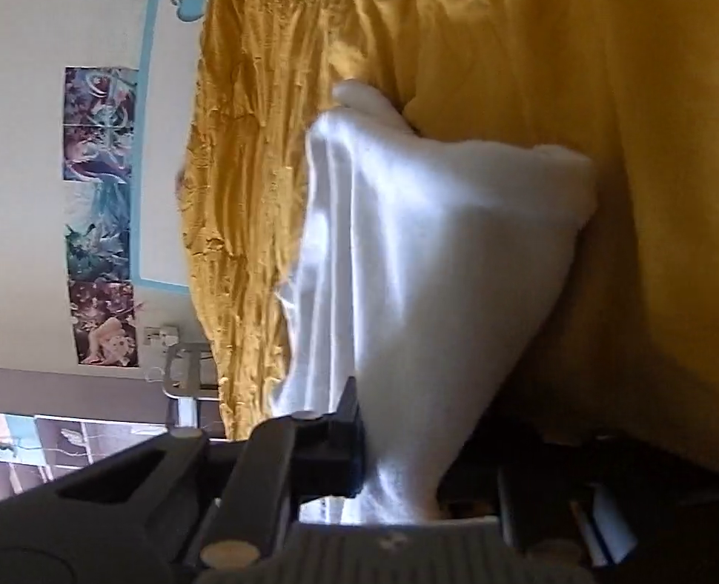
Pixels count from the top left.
- Tell me the distance from the viewpoint to the blue-framed panel @ (165, 62). (Unit: meters)
- 1.60 m
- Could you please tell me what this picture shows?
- A dark gripper is holding a piece of white fabric in front of a large, wrinkled mustard-yellow cloth, with a wall of colorful pictures in the background.
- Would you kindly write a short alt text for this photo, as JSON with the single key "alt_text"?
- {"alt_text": "A black gripper holding white cloth against rumpled yellow fabric in a room with posters on the wall"}
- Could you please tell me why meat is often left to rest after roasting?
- Resting lets the juices settle back through the meat, so less is lost when it is carved.
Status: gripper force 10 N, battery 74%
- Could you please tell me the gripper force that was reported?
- 10 N
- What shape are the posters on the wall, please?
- The posters are rectangular.
- The point at (24, 17) and the point at (153, 266): which is further from the camera?
- the point at (153, 266)
